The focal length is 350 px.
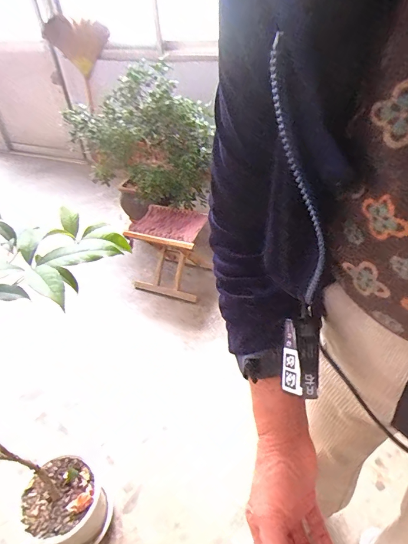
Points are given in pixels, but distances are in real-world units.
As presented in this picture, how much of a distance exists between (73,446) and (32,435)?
12.7 centimetres

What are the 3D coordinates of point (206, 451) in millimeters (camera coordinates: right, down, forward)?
(6, 543, 1059)

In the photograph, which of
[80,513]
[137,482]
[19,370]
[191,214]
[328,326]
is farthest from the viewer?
[191,214]

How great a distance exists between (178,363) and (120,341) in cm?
24.8

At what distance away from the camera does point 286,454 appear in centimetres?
32.8

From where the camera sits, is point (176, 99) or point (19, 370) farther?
point (176, 99)

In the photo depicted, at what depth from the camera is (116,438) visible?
1.104 metres

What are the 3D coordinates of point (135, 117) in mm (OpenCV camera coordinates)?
(-298, -669, 1516)

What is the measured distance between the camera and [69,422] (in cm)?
112.2

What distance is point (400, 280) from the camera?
0.178 metres

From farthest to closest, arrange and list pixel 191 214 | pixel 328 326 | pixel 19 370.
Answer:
pixel 191 214 → pixel 19 370 → pixel 328 326

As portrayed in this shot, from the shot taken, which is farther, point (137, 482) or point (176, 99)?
point (176, 99)

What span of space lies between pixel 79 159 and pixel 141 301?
1504 millimetres

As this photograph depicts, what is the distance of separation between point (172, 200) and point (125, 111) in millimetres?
431

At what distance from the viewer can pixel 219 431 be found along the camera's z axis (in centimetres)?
110.4

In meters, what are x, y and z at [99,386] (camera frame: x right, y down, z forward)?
(-0.366, 0.402, 1.222)

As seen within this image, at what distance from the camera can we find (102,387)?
1.223 meters

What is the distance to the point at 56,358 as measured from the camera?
118.3 cm

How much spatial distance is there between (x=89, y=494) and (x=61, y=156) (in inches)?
90.21

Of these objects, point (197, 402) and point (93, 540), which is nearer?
point (93, 540)

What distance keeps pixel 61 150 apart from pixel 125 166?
3.444 ft

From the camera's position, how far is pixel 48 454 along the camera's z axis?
3.461 feet

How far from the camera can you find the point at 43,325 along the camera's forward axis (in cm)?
114.7
